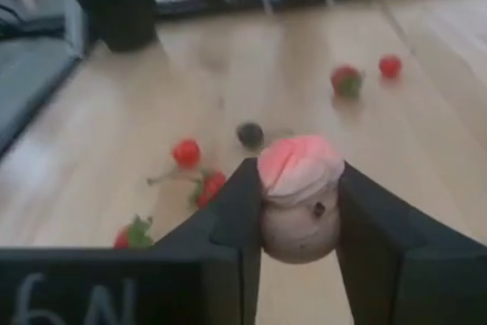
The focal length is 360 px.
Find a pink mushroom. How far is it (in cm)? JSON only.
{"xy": [298, 195], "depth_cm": 8.4}
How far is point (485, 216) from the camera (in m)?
0.25
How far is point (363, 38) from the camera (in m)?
0.51
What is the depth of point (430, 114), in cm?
35.3
